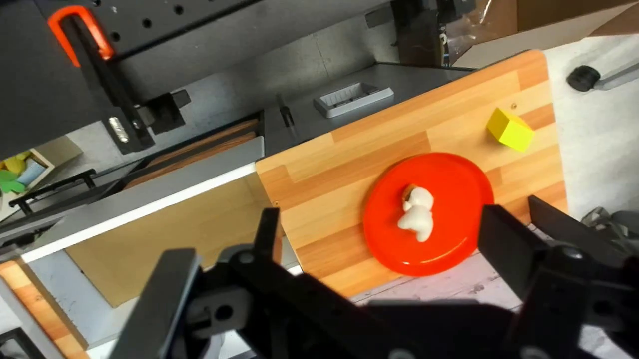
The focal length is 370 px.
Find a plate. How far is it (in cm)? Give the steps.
Location: (458, 200)
Opposite edges: (401, 274), (447, 153)
Size in pixels = sqrt((447 - 401)^2 + (274 - 153)^2) = 129 px
Actual size: about 18.7 cm
Depth = focal length * actual size / size in pixels = 370 * 18.7 / 129 = 53.6 cm
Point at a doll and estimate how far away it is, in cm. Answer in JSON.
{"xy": [418, 215], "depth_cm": 49.6}
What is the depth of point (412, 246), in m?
0.537
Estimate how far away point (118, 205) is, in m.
0.548
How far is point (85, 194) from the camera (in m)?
0.813
